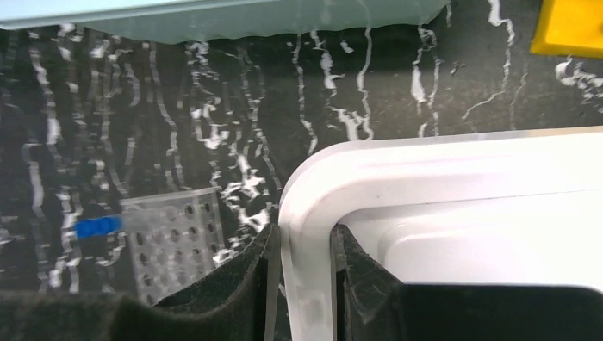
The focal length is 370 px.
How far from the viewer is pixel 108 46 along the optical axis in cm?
37.6

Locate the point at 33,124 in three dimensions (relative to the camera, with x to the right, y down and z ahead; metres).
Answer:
(-0.285, -0.049, 0.416)

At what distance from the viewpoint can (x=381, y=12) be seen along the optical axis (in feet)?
0.80

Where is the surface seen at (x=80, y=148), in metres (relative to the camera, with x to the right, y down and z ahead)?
(-0.226, -0.022, 0.397)

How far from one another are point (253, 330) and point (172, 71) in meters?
0.31

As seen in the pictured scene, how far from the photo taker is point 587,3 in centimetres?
22.8

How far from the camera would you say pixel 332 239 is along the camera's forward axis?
0.13 meters

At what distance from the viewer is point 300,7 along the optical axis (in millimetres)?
221

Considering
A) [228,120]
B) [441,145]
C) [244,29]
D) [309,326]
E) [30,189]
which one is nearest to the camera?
[441,145]

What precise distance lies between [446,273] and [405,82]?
17.3cm

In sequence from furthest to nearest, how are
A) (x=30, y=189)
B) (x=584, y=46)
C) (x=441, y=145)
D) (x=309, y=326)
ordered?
(x=30, y=189) → (x=584, y=46) → (x=309, y=326) → (x=441, y=145)

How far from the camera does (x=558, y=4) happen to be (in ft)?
0.77

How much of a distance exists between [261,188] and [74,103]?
0.22m

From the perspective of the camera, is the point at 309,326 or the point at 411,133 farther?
the point at 411,133

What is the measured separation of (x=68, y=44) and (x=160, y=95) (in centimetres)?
12.1

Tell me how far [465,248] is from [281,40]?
23.4 cm

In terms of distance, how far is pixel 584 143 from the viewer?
13.2cm

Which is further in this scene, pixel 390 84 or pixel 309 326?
pixel 390 84

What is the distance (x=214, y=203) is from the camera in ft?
1.14

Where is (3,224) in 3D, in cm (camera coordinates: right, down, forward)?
(-34.1, 6.2, 44.3)

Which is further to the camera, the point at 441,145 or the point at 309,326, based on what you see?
the point at 309,326

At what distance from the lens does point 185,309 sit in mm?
68

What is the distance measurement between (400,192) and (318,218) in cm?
3.3
